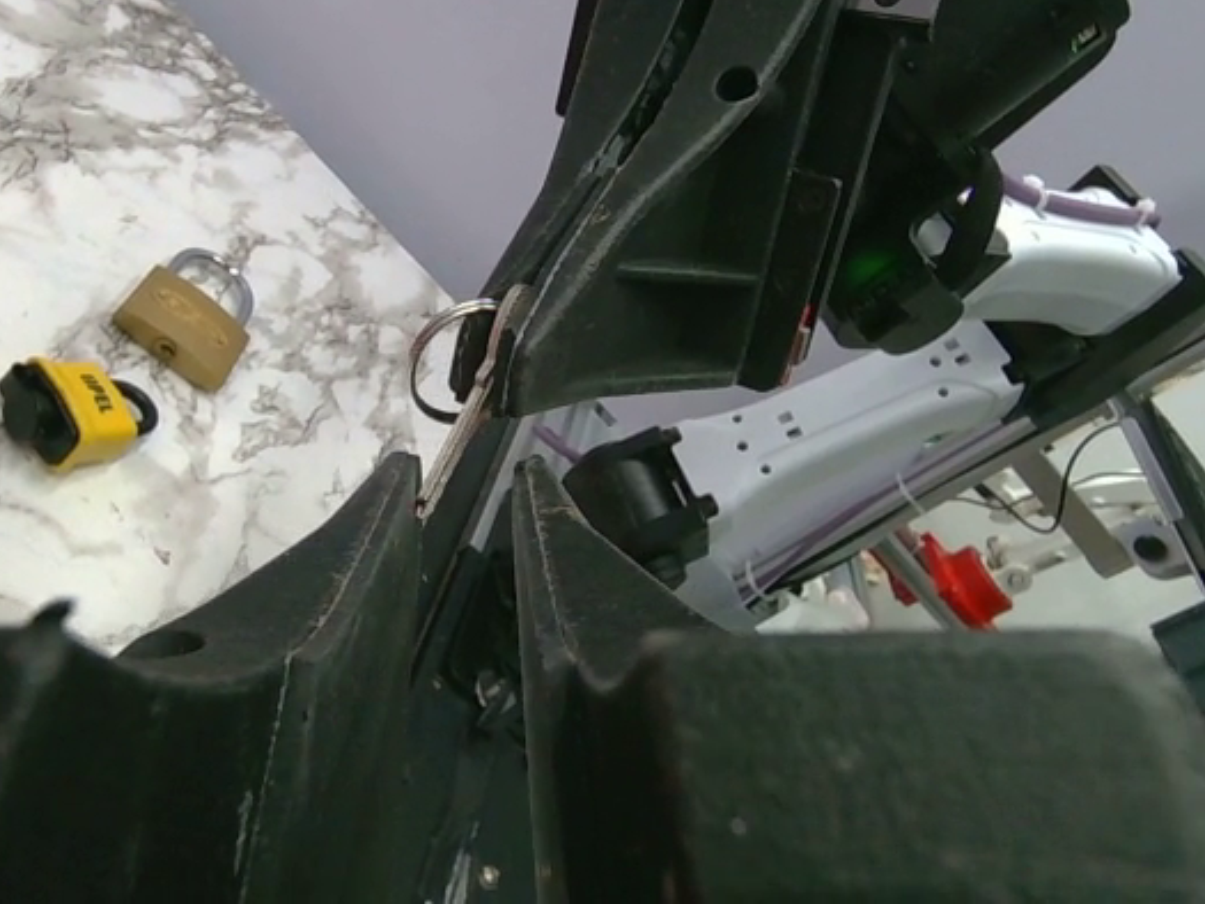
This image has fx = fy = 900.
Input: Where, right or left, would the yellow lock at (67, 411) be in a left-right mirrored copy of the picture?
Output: right
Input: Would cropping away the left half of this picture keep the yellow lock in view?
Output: no
